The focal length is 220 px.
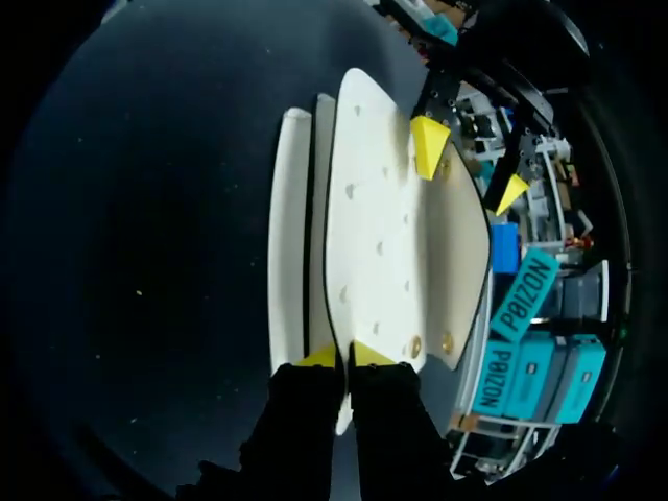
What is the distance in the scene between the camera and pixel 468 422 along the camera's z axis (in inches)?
27.44

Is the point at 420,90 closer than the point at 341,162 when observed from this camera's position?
No

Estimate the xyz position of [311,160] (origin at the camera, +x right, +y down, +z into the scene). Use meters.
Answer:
(-0.024, -0.069, 0.142)

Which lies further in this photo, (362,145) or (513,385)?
(513,385)

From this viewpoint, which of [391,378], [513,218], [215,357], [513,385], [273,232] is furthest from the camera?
[513,218]

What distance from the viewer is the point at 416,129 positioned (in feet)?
0.385

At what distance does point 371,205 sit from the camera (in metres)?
0.117

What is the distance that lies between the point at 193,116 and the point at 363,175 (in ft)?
0.353

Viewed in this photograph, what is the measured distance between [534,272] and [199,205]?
90.1 centimetres

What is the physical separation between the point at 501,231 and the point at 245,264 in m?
0.880

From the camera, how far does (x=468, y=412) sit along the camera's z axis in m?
0.680

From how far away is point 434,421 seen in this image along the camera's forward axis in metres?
0.321

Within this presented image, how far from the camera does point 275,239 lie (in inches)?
4.97

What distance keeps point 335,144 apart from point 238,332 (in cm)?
11.0

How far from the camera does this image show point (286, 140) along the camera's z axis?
0.424 ft

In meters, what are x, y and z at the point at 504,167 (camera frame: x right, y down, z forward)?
(0.122, -0.071, 0.127)

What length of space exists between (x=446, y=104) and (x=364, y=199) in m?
0.095

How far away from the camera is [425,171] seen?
0.129 meters

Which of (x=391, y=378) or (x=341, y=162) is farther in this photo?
(x=341, y=162)

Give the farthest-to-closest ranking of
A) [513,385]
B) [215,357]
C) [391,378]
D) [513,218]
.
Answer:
[513,218], [513,385], [215,357], [391,378]

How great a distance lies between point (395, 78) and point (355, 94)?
244 millimetres

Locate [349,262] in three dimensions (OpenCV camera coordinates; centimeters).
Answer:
(0.2, 0.1, 10.5)

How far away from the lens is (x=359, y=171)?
11.0 centimetres
